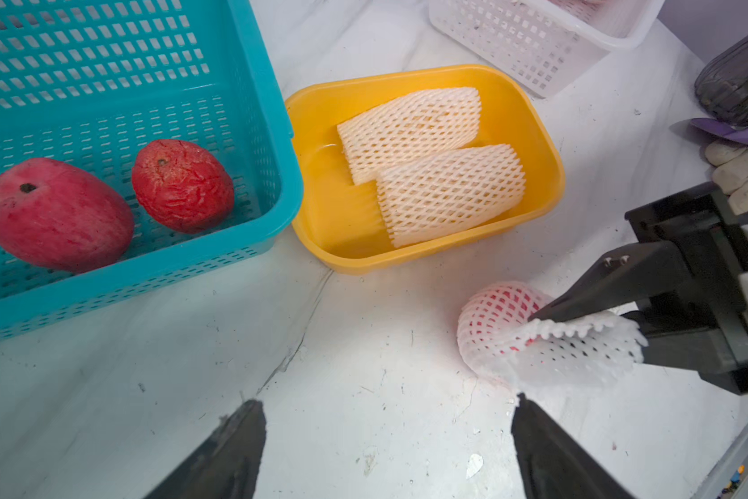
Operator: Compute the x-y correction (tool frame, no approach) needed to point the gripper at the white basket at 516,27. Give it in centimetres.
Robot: 13.7 cm to the right and 14.1 cm up should do it.
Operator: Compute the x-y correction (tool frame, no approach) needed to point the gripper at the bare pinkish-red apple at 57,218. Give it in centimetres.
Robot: 22.5 cm to the left and 1.3 cm up should do it.
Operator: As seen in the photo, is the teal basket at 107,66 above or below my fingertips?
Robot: In the photo, the teal basket at 107,66 is above the fingertips.
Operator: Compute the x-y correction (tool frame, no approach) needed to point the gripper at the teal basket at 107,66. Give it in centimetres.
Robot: 26.7 cm to the left and 10.2 cm up should do it.
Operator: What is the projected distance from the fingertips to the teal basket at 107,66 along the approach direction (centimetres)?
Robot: About 26.0 cm.
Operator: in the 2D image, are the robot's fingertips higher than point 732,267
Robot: No.
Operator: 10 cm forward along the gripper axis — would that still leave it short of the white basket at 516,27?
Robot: yes
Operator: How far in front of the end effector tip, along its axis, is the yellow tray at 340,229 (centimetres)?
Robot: About 20.5 cm along the axis.
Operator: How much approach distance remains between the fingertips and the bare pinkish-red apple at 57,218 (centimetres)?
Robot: 12.6 cm forward.
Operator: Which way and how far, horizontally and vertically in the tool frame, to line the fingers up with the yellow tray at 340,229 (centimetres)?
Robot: To center the yellow tray at 340,229 on the tool axis, the gripper moves 5.2 cm to the left and 3.0 cm down.
